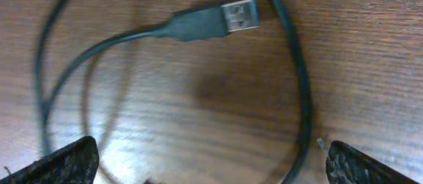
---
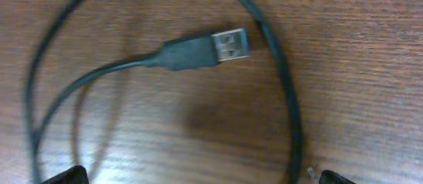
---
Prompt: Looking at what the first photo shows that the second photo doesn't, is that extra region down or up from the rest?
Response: down

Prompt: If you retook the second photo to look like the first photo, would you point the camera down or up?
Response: down

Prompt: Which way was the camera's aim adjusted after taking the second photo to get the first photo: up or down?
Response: down

